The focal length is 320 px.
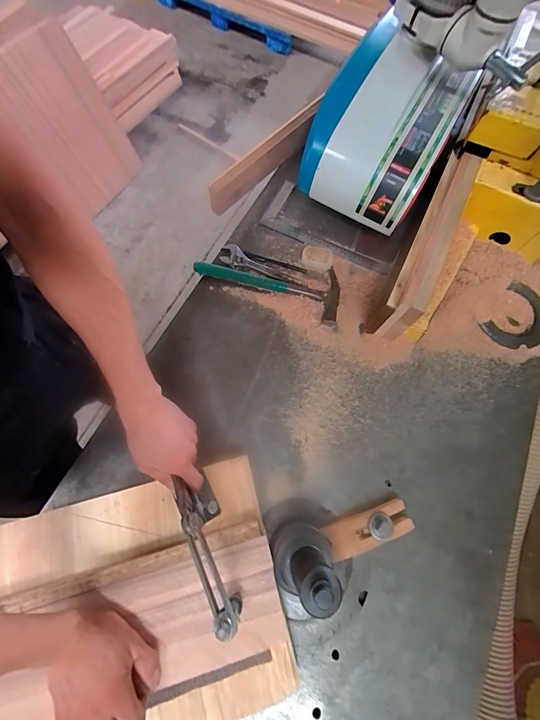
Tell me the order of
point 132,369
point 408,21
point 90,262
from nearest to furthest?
point 90,262 → point 132,369 → point 408,21

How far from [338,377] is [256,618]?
0.375 meters

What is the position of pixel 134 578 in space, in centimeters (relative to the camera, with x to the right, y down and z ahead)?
(-17.8, 28.2, 44.0)

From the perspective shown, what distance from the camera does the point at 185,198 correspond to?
5.953 feet

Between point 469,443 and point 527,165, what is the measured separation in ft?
1.731

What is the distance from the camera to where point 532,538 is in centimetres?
134.6

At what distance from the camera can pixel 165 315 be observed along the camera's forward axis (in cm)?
154.2

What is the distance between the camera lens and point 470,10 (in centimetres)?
47.1

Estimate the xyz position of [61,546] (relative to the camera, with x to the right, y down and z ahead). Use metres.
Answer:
(-0.296, 0.261, 0.474)

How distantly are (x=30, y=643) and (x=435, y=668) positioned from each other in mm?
517

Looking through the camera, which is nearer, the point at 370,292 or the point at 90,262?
the point at 90,262

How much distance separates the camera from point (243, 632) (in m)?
0.431

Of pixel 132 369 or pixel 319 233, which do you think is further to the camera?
pixel 319 233

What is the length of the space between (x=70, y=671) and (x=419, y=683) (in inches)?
17.92

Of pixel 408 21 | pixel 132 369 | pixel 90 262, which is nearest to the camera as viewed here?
pixel 90 262

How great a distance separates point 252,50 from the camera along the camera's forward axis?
2035mm

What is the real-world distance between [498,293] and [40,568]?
3.039 ft

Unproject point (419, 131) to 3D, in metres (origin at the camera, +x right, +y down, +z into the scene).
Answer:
(0.277, -0.427, 0.577)

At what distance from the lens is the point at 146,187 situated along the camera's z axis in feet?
5.979

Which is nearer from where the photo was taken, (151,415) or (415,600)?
(151,415)

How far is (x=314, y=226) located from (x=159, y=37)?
1886 mm

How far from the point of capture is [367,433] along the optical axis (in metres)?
0.581

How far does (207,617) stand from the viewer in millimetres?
432
